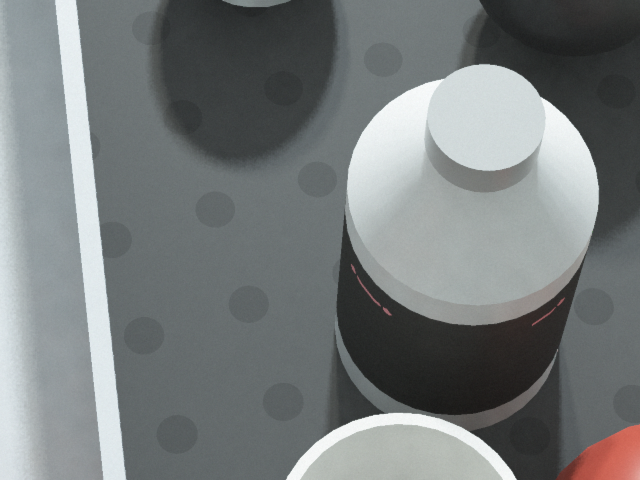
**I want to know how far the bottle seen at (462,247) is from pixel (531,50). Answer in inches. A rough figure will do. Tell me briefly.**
About 6in apart.

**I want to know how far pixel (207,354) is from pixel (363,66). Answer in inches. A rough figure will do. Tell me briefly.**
About 4in apart.

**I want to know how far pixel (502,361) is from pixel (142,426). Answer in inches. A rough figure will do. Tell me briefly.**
About 5in apart.

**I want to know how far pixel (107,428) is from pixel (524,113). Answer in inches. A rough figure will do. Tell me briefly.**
About 5in apart.

